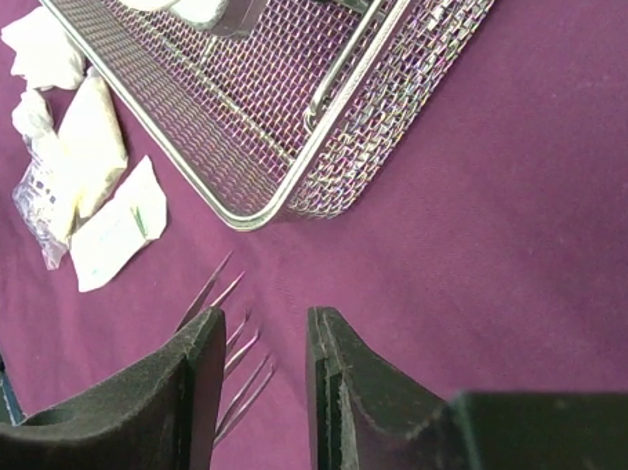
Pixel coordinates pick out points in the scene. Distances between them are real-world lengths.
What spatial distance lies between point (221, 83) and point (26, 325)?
324 mm

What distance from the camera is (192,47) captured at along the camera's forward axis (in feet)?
1.235

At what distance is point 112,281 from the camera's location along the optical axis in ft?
1.394

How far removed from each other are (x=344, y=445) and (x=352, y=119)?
181 mm

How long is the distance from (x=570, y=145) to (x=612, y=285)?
5.9 centimetres

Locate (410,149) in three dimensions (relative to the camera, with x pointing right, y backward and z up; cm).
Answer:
(4.7, -27.1, 4.2)

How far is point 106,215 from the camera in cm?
42.2

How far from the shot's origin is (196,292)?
0.361 metres

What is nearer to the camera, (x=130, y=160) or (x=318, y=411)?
(x=318, y=411)

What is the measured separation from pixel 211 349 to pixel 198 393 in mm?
18

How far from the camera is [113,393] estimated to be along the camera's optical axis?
8.1cm

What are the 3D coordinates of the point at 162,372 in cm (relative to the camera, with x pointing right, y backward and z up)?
(-2.6, -9.0, -2.3)

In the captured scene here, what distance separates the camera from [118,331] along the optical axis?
0.416m

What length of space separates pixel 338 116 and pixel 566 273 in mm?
113

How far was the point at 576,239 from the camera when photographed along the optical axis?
0.734ft

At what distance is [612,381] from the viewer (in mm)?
212

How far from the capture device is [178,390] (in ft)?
0.277

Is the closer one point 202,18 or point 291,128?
point 202,18

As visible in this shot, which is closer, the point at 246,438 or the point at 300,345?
the point at 300,345

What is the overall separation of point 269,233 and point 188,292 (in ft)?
0.278

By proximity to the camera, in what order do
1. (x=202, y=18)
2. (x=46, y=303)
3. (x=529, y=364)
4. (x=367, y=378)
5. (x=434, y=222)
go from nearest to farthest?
(x=367, y=378) → (x=202, y=18) → (x=529, y=364) → (x=434, y=222) → (x=46, y=303)

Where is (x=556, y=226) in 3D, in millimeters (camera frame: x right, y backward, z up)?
(101, -228, 3)

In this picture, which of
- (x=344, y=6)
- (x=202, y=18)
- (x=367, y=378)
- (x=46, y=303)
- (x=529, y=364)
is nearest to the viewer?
(x=367, y=378)
